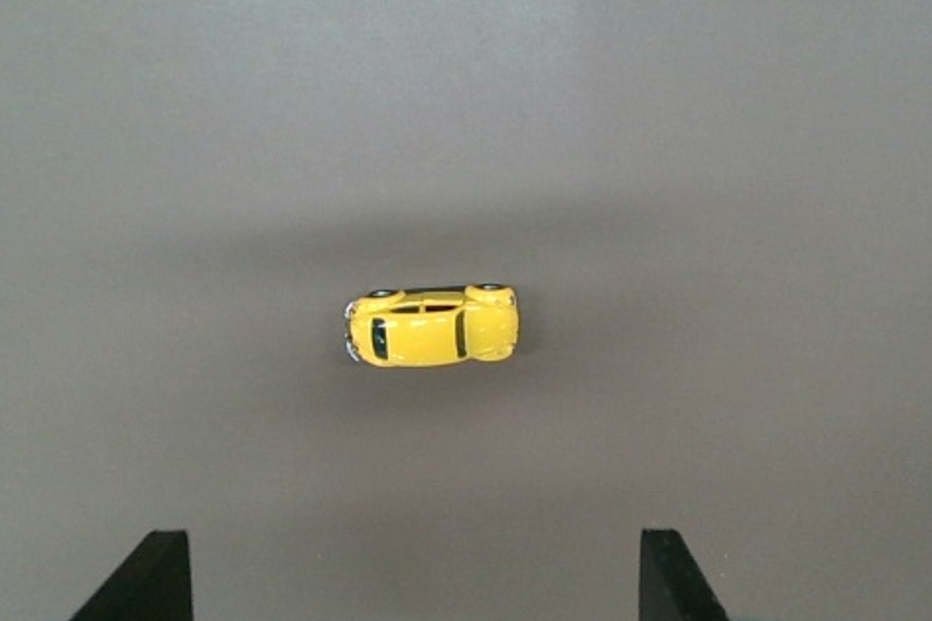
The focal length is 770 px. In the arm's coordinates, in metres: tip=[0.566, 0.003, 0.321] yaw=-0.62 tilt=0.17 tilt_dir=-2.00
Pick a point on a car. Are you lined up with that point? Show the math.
Car: pixel (434, 330)
Going straight down, the gripper lands at: (431, 226)
Offset right in the image ~ 0.000 m
Offset up in the image ~ -0.057 m
Image right, in the arm's axes = (cos(yaw), sin(yaw)) = (cos(-0.62), sin(-0.62)) = (0.814, -0.581)
Image up, in the arm's axes = (-sin(yaw), cos(yaw)) = (0.581, 0.814)
Move = offset right * image right + offset up * image up = 0.000 * (0.814, -0.581) + (-0.057) * (0.581, 0.814) = (-0.033, -0.046) m
Target = tip + move = (0.566, 0.003) + (-0.033, -0.046) = (0.533, -0.043) m
Distance to move = sqrt((-0.033)**2 + (-0.046)**2) = 0.057 m
Lined up (within 0.02 m)? 0.057 >= 0.02, so no
